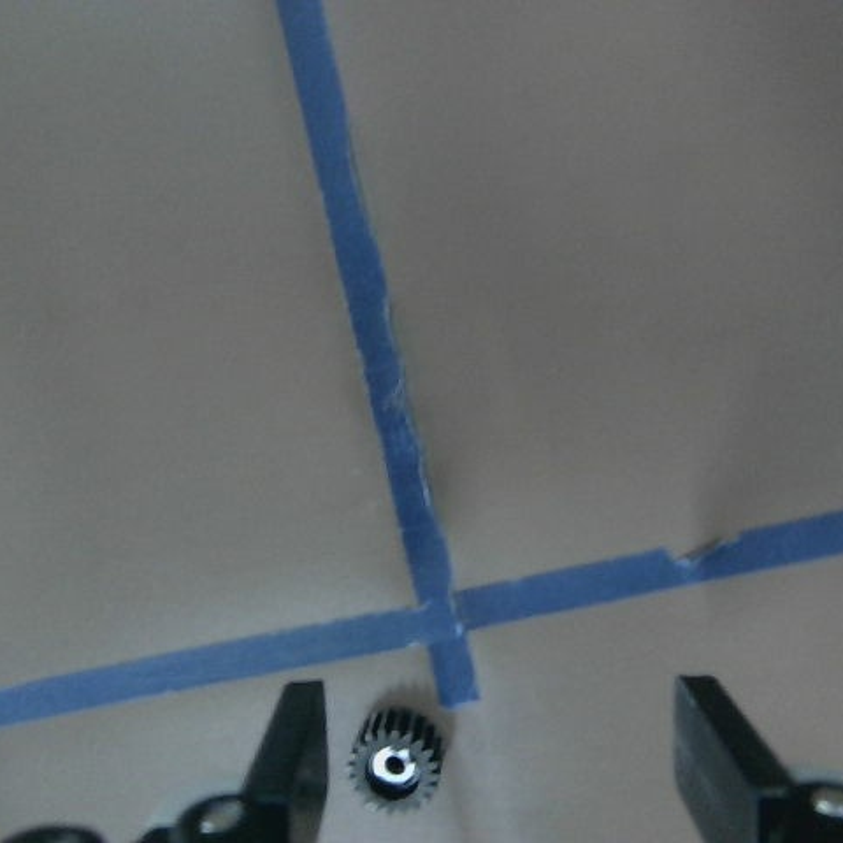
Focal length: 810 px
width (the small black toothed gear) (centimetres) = 2.3
